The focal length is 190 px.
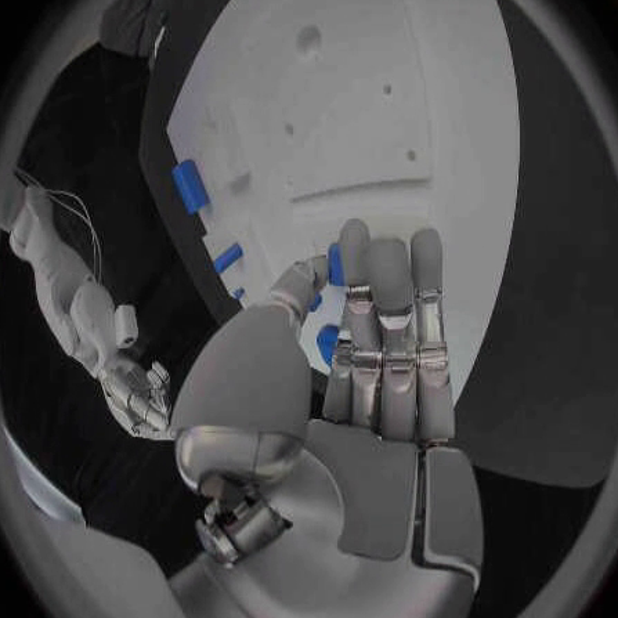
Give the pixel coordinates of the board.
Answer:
(398, 107)

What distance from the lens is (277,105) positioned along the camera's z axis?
10.3 centimetres

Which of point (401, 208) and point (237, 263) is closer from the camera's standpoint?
point (401, 208)

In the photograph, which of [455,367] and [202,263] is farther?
[202,263]

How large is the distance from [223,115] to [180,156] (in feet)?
0.49

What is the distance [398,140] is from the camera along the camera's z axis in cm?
7.6

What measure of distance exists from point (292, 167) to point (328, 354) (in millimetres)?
160

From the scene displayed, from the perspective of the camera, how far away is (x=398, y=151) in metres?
0.08

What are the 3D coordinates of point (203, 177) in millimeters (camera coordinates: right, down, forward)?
(-143, -142, 210)

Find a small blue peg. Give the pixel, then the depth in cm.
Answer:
(333,266), 12.9 cm

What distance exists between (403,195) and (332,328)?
0.14 metres

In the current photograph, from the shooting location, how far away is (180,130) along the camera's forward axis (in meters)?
0.18

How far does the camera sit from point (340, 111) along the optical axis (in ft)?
0.28

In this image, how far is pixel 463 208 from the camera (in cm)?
7.8

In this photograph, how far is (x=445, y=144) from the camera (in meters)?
0.07

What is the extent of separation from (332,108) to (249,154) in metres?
0.10

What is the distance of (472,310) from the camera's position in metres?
0.10

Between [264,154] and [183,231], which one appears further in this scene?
[183,231]

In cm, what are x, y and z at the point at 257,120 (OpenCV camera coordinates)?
(-4.3, -12.2, 12.2)
